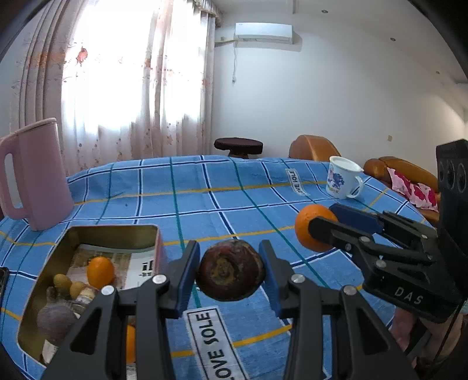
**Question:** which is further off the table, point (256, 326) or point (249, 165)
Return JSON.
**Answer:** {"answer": "point (249, 165)"}

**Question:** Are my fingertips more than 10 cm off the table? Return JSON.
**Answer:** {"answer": false}

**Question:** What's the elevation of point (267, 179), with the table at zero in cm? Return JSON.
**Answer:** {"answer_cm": 1.8}

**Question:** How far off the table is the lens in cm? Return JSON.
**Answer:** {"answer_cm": 17.6}

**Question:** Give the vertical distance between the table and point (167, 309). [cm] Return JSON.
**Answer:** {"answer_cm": 10.3}

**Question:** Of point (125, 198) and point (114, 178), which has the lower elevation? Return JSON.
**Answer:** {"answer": "point (125, 198)"}

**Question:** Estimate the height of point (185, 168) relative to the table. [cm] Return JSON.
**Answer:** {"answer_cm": 4.1}

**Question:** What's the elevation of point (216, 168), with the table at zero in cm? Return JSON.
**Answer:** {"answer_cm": 3.9}

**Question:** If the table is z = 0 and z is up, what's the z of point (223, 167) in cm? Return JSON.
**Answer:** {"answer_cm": 4.3}

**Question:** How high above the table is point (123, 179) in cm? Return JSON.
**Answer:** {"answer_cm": 3.0}

